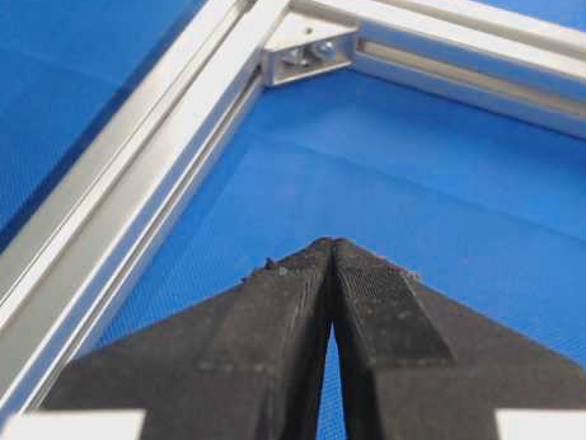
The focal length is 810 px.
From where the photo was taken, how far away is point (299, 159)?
0.975ft

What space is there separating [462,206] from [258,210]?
0.236 ft

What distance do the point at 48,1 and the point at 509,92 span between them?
198mm

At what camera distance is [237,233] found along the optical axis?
27.5 centimetres

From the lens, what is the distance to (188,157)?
0.28m

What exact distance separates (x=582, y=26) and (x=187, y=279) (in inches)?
8.38

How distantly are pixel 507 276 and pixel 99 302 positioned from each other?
13.2cm

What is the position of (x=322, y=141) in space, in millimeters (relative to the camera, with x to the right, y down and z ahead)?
(11, -29, 303)

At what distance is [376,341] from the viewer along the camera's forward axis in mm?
89

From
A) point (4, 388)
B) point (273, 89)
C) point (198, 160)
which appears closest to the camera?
point (4, 388)

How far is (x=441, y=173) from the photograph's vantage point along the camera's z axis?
29.5 cm

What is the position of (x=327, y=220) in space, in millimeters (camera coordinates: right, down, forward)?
(12, 0, 280)

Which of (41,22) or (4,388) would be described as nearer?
(4,388)

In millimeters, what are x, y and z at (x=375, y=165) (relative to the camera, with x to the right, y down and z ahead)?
(30, -20, 296)

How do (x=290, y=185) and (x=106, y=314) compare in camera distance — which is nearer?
(x=106, y=314)

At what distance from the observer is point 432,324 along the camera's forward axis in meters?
0.09

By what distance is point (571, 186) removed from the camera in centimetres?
29.2

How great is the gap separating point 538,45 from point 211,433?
10.53 inches

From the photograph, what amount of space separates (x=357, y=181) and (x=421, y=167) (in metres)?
0.03

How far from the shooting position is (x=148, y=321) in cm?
25.4

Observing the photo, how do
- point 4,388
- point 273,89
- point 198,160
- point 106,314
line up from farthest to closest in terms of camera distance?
point 273,89
point 198,160
point 106,314
point 4,388

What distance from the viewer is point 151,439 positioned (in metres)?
0.07

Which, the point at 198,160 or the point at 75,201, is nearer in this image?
the point at 75,201
